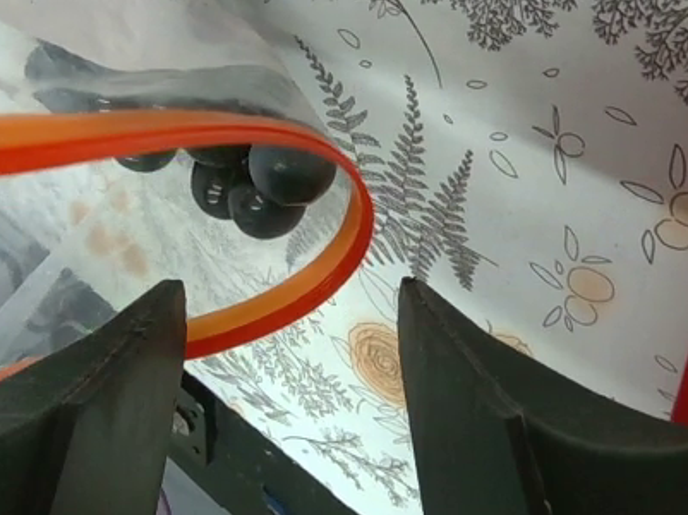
Operator: which is deeper pixel (664,357) or pixel (235,502)
Robot: Pixel (235,502) lies farther out.
Operator: Now determine: pixel (484,315) or pixel (455,462), which is farther from the camera?
Robot: Pixel (484,315) is the more distant one.
Operator: Give me the range from the camera to pixel (153,472). No need to be exact.
Robot: The depth is 12 cm.
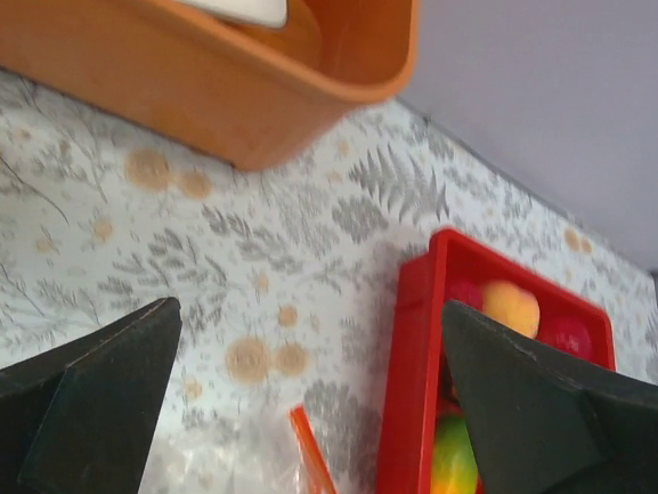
Operator: which is deeper pixel (107,21) or pixel (378,178)
Robot: Pixel (378,178) lies farther out.
Operator: Now determine: pixel (646,281) or pixel (167,362), which is farther from the camera?
Robot: Pixel (646,281) is the more distant one.
Operator: Give me the range from the camera to pixel (177,418). No need to be exact.
Robot: The depth is 33 cm.
